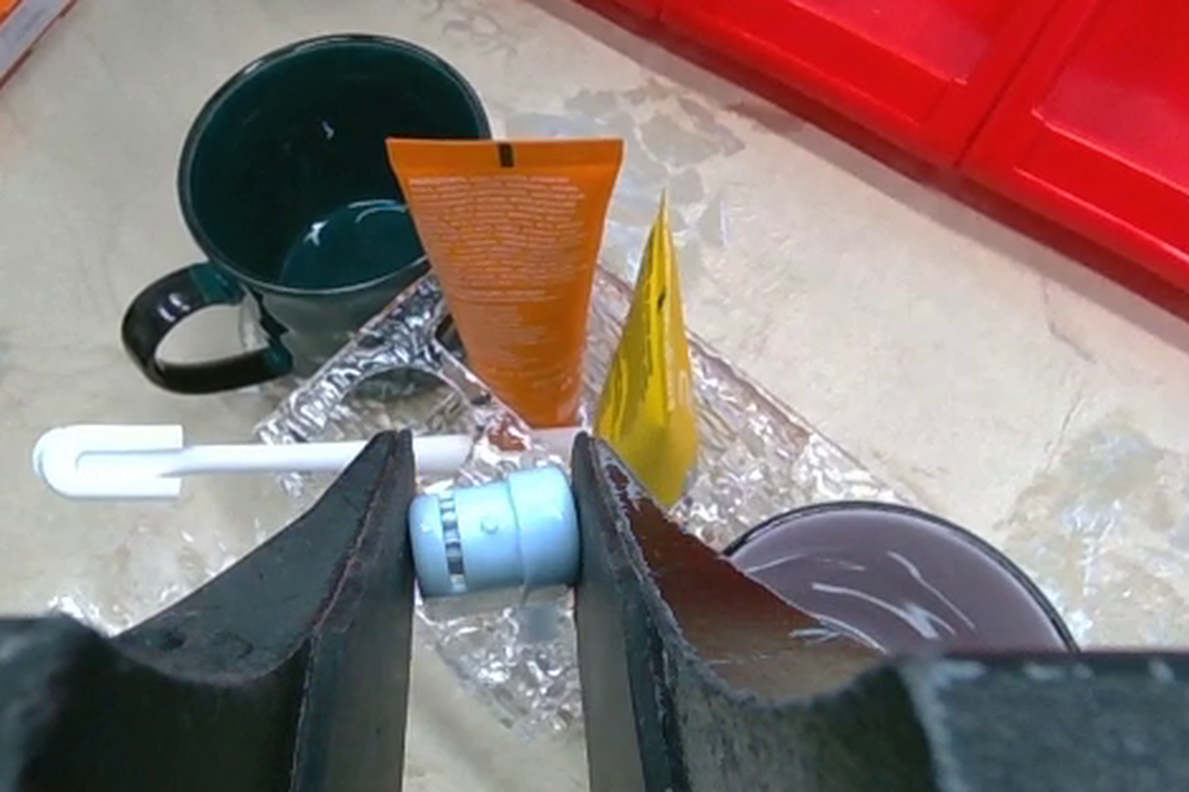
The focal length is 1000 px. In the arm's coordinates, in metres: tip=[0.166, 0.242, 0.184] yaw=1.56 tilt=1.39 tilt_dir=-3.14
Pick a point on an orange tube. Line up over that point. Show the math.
Orange tube: at (504, 211)
Spot straight below the gripper: (530, 608)
Error right in the picture: about -0.001 m
Error up in the picture: about 0.067 m
Picture right, in the arm's axes = (cos(yaw), sin(yaw)) = (cos(1.56), sin(1.56)) = (0.011, 1.000)
Picture up, in the arm's axes = (-sin(yaw), cos(yaw)) = (-1.000, 0.011)
Move = error right * picture right + error up * picture up = -0.001 * (0.011, 1.000) + 0.067 * (-1.000, 0.011) = (-0.067, 0.000) m
Target = tip + move = (0.166, 0.242) + (-0.067, 0.000) = (0.099, 0.242) m
Length of the move = sqrt((-0.067)^2 + 0.000^2) = 0.067 m
Already lined up (within 0.02 m)? 0.067 >= 0.02, so no
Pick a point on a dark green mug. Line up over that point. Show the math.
Dark green mug: at (287, 183)
Spot straight below the gripper: (530, 608)
Error right in the picture: about -0.081 m
Error up in the picture: about 0.148 m
Picture right, in the arm's axes = (cos(yaw), sin(yaw)) = (cos(1.56), sin(1.56)) = (0.011, 1.000)
Picture up, in the arm's axes = (-sin(yaw), cos(yaw)) = (-1.000, 0.011)
Move = error right * picture right + error up * picture up = -0.081 * (0.011, 1.000) + 0.148 * (-1.000, 0.011) = (-0.149, -0.079) m
Target = tip + move = (0.166, 0.242) + (-0.149, -0.079) = (0.017, 0.163) m
Length of the move = sqrt((-0.149)^2 + (-0.079)^2) = 0.169 m
Already lined up (within 0.02 m)? 0.169 >= 0.02, so no
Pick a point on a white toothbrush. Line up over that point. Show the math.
White toothbrush: at (84, 461)
Spot straight below the gripper: (530, 608)
Error right in the picture: about -0.088 m
Error up in the picture: about 0.020 m
Picture right, in the arm's axes = (cos(yaw), sin(yaw)) = (cos(1.56), sin(1.56)) = (0.011, 1.000)
Picture up, in the arm's axes = (-sin(yaw), cos(yaw)) = (-1.000, 0.011)
Move = error right * picture right + error up * picture up = -0.088 * (0.011, 1.000) + 0.020 * (-1.000, 0.011) = (-0.021, -0.088) m
Target = tip + move = (0.166, 0.242) + (-0.021, -0.088) = (0.145, 0.154) m
Length of the move = sqrt((-0.021)^2 + (-0.088)^2) = 0.090 m
Already lined up (within 0.02 m)? 0.090 >= 0.02, so no
